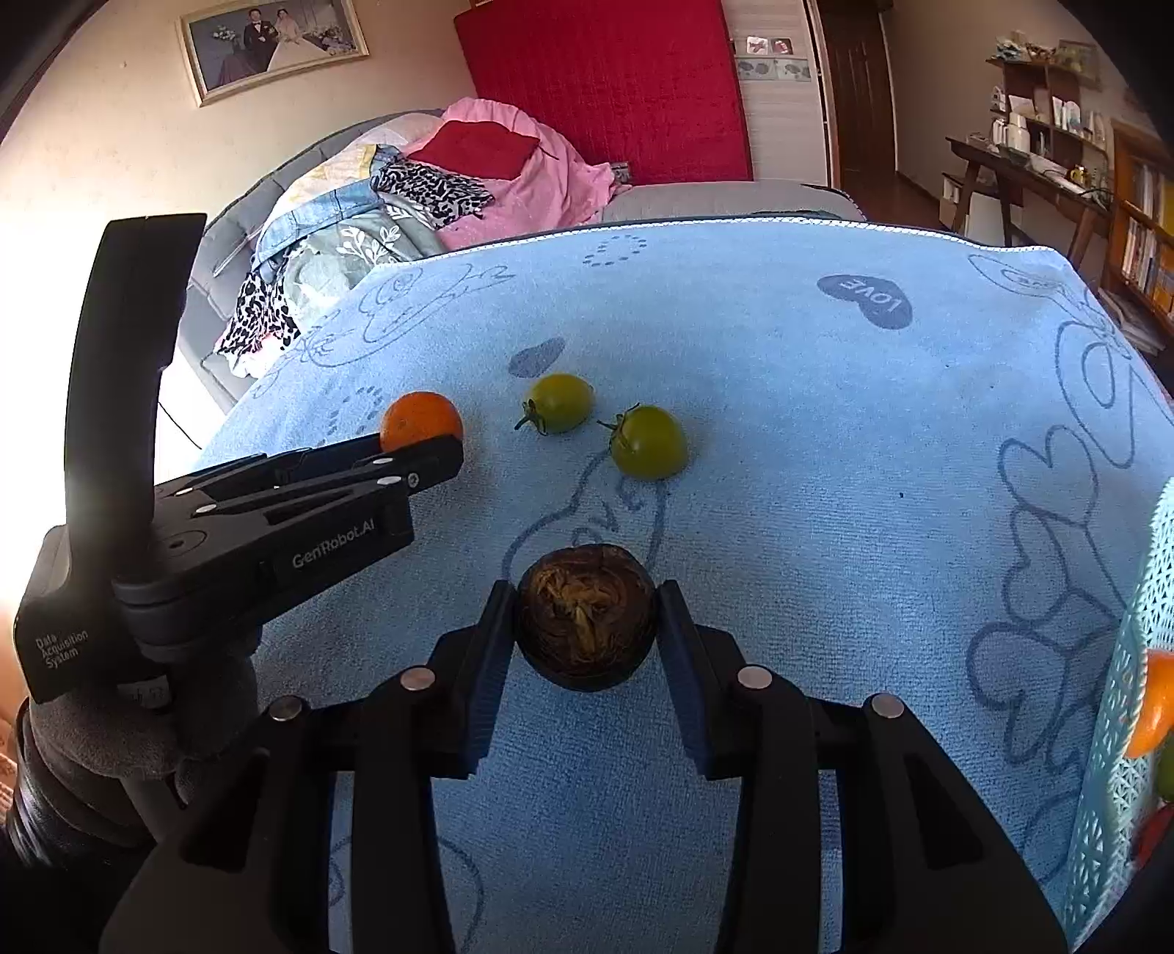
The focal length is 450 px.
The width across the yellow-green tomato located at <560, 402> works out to 3.1 centimetres.
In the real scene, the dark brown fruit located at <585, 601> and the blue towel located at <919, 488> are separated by 14.4 centimetres, point to point.
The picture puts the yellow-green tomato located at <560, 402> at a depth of 20.2 centimetres.
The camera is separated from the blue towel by 14.6 centimetres.
